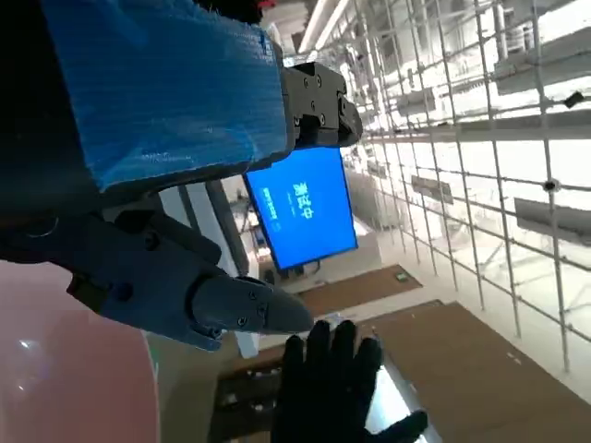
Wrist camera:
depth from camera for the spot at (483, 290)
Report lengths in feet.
Approximately 12.2 ft.
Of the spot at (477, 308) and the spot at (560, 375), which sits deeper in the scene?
The spot at (477, 308).
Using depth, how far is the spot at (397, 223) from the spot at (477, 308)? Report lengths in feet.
Approximately 6.3 ft.
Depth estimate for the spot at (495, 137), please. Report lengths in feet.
Approximately 10.3 ft.
